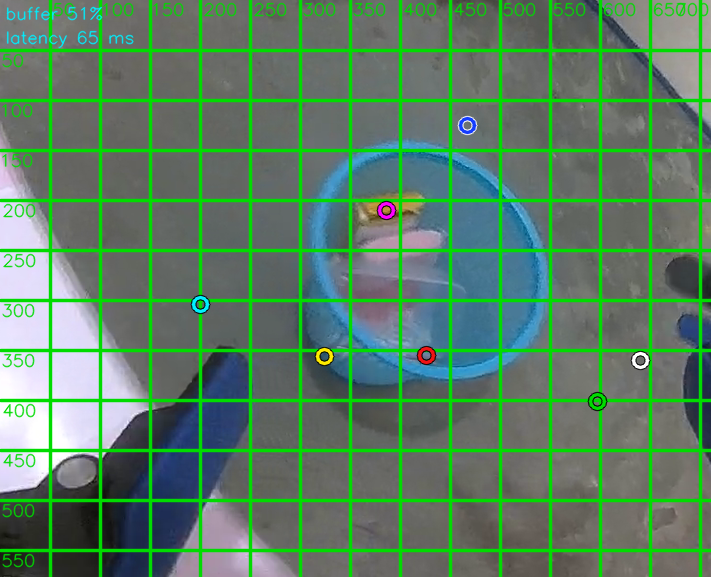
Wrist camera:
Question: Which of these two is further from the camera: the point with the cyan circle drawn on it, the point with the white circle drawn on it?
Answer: the point with the white circle drawn on it

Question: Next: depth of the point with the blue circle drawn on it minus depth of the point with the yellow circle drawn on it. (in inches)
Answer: 9.1 inches

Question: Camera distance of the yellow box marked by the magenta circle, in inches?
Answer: 24.5 inches

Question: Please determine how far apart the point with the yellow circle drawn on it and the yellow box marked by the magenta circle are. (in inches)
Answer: 7.4 inches

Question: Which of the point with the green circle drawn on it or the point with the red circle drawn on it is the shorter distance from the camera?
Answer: the point with the red circle drawn on it

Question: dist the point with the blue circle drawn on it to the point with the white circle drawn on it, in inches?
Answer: 18.8 inches

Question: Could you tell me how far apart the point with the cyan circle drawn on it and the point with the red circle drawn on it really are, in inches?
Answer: 10.8 inches

